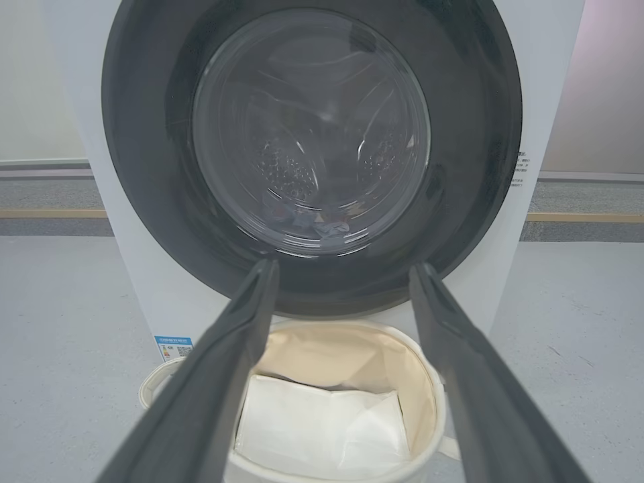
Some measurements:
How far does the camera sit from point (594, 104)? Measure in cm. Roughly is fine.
114 cm.

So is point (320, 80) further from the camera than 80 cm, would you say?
No.

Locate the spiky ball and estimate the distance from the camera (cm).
Spiky ball not visible.

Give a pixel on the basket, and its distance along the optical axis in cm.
(426, 396), 43 cm

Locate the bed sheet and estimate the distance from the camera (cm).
Bed sheet not visible.

